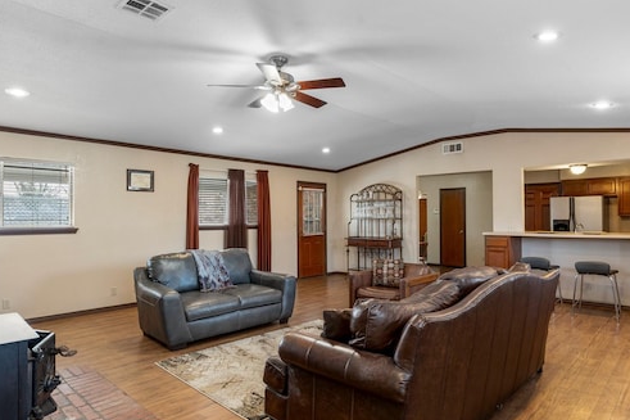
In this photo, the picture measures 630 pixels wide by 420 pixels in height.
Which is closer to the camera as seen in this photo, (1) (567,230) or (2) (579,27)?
(2) (579,27)

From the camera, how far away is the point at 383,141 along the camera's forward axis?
6907mm

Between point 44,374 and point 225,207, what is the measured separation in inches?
190

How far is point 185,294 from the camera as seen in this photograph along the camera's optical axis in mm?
4256

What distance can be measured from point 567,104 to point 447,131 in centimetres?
213

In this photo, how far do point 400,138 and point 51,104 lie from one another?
4984 mm

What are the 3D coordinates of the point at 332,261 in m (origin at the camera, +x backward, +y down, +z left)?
(-8.88, 1.18, -0.42)

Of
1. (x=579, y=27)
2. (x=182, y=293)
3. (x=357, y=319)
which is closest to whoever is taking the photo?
(x=357, y=319)

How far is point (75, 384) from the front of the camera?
2.89 metres

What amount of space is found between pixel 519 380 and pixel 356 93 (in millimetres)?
3171

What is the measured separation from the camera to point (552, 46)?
281 centimetres

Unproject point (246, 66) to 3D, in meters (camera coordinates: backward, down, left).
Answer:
(-3.46, -1.28, 0.60)

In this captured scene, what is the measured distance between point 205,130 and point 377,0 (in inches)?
143

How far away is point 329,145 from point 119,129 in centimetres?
328

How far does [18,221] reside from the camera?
484 centimetres

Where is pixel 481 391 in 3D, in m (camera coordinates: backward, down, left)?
(-2.25, 1.06, -0.98)

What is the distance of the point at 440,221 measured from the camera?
9806 mm

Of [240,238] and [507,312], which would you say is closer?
[507,312]

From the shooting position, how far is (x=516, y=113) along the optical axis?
16.3ft

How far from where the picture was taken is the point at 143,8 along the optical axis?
2477 millimetres

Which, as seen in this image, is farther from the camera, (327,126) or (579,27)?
(327,126)

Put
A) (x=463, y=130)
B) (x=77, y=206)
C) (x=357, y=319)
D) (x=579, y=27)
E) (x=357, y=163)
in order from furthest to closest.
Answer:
(x=357, y=163)
(x=463, y=130)
(x=77, y=206)
(x=579, y=27)
(x=357, y=319)

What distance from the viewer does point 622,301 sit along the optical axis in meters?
5.25
